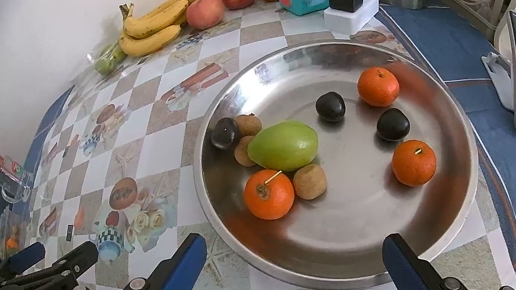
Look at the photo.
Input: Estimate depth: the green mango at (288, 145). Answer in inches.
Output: 6.5 in.
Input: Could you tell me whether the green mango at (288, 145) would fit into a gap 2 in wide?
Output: Yes.
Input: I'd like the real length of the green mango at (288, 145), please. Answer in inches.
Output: 2.1 in.
